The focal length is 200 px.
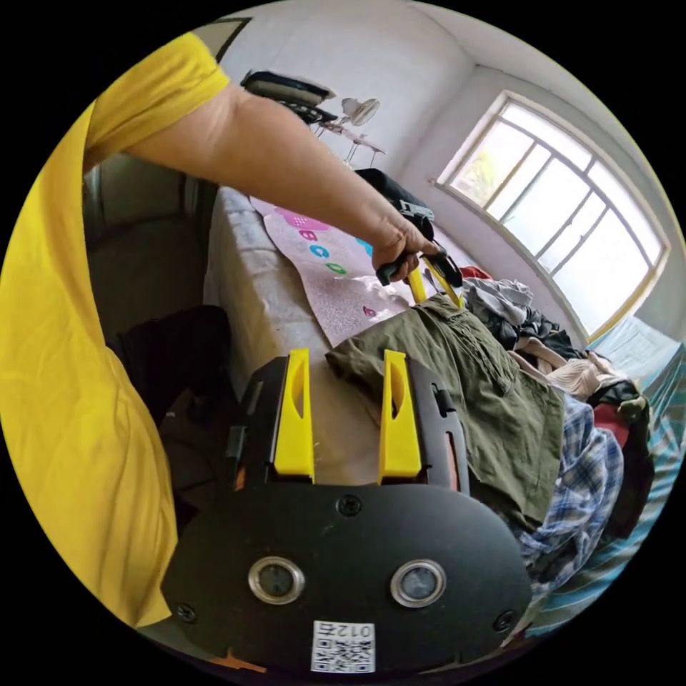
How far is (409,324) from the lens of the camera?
0.341 meters

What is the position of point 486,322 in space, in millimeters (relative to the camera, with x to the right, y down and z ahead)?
(547, -97, 639)

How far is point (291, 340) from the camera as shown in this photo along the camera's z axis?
286mm

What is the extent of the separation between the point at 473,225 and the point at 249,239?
2.856 metres

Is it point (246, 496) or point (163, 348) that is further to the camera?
point (163, 348)

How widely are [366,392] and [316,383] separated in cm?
7.3

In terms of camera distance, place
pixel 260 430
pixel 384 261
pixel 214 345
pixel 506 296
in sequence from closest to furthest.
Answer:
pixel 260 430 → pixel 384 261 → pixel 214 345 → pixel 506 296

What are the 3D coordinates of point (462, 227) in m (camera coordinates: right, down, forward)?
(1.618, -1.605, 2.103)

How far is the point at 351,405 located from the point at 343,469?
8.4cm

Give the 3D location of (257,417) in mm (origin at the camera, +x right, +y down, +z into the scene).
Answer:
(-33, 28, 73)

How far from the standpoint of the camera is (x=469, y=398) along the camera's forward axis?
1.032ft

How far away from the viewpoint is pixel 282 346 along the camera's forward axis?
0.911ft

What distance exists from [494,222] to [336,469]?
302.5 centimetres

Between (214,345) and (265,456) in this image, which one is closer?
(265,456)

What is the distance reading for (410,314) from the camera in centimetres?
35.5

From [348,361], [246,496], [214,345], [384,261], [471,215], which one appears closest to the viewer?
[246,496]

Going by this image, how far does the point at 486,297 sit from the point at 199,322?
0.941 meters

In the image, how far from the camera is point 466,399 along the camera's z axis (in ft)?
1.034

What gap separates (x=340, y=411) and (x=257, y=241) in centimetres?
38.8

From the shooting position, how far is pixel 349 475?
0.707ft

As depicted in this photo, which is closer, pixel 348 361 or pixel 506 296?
pixel 348 361

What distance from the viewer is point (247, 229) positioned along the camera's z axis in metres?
0.392

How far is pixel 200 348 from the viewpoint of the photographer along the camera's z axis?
0.429 metres
